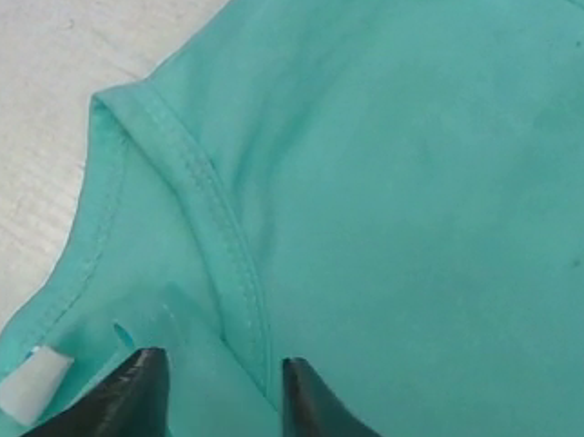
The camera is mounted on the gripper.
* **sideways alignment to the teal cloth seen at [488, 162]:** 8 centimetres right
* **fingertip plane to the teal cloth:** 10 centimetres
